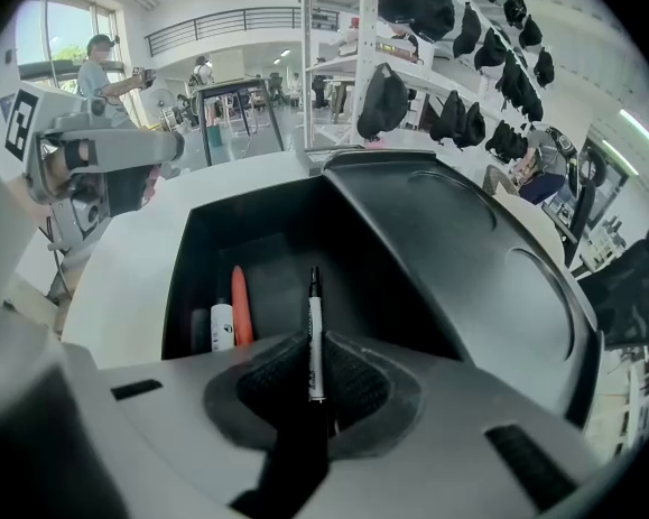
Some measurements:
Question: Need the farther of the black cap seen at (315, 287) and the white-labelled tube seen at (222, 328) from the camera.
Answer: The black cap

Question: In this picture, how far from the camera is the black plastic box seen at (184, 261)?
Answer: 9 cm

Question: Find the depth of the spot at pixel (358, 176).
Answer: 13 cm

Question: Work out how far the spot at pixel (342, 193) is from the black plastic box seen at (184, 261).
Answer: 12 cm

